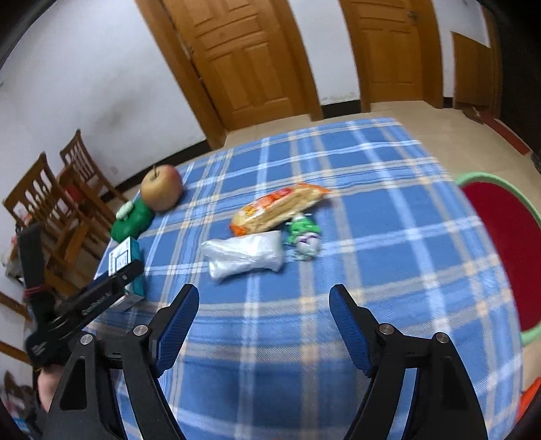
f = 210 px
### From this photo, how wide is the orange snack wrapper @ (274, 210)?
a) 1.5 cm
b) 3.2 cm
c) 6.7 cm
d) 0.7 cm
b

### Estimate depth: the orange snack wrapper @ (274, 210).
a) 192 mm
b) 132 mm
a

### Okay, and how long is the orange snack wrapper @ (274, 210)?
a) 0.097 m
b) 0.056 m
a

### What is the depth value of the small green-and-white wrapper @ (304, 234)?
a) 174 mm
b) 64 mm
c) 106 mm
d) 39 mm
a

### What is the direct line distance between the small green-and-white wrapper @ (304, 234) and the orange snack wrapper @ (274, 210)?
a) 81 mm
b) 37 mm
b

